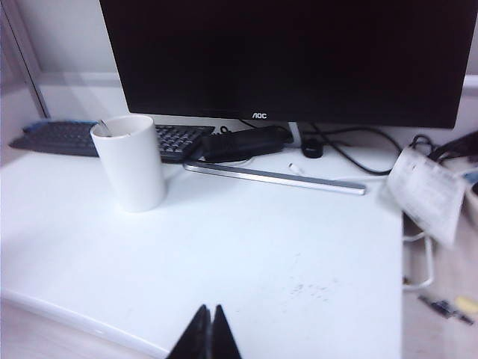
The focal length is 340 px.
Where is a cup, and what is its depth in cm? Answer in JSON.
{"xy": [128, 153], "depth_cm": 44.8}
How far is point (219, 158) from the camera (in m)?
0.60
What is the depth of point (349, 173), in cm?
54.1
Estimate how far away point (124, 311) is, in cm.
35.0
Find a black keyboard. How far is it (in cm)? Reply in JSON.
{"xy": [60, 137], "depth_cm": 73.1}
